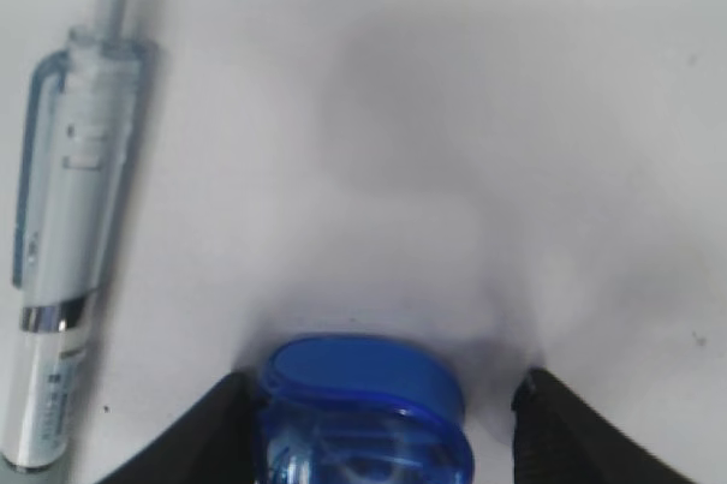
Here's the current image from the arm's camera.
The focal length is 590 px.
Operator: Tell me the horizontal and vertical moves to align the end effector with the pen.
Robot: left: 53mm, up: 31mm
Operator: Fingertips: closer than 10mm to the blue pencil sharpener? Reply YES or NO.
Robot: NO
